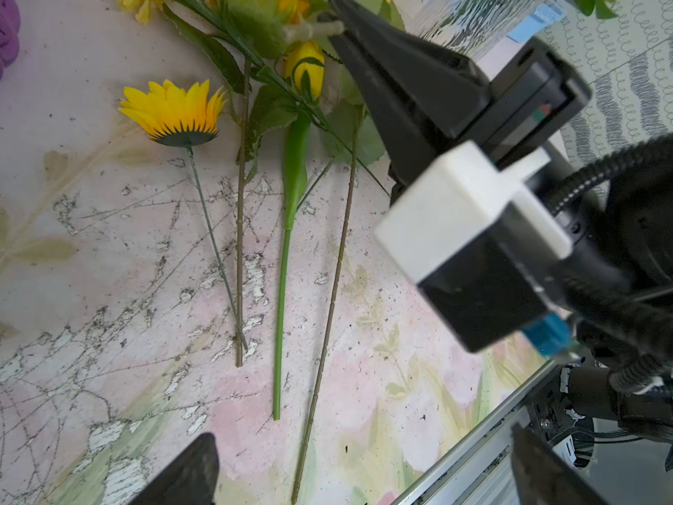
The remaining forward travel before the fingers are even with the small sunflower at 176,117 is 179 mm.
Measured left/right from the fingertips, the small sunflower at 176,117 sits 126 mm to the left.
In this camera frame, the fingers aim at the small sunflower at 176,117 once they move up.
